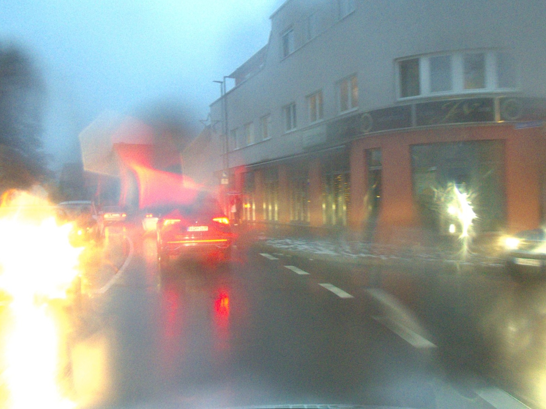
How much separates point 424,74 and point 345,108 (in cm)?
442

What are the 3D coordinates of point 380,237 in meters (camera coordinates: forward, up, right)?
(17.16, -0.99, 3.37)

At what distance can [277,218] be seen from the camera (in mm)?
29583

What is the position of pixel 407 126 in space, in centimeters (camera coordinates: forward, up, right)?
(1840, 250, 455)

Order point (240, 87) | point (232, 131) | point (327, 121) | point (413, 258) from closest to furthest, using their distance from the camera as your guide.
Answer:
point (413, 258)
point (327, 121)
point (240, 87)
point (232, 131)

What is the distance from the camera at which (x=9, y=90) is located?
46.2 m

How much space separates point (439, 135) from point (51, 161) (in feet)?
148

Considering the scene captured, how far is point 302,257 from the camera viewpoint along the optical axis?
15.1 metres

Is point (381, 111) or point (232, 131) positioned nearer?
point (381, 111)

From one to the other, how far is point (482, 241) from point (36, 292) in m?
13.6

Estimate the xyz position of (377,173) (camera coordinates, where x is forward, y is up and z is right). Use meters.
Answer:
(19.88, 1.08, 3.80)

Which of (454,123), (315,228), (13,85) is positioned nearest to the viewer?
(454,123)

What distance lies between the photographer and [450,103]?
57.8 ft

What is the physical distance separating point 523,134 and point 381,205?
5.65m

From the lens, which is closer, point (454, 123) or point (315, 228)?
point (454, 123)

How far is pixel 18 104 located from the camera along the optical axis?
5384 centimetres

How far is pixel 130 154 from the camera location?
64.9m

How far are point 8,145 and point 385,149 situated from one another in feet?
119

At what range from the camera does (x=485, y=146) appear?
20.4 meters

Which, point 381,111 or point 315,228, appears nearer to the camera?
point 381,111

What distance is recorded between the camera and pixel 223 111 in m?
38.9

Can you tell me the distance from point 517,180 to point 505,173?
1.37ft

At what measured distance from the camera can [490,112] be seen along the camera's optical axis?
17.3 meters
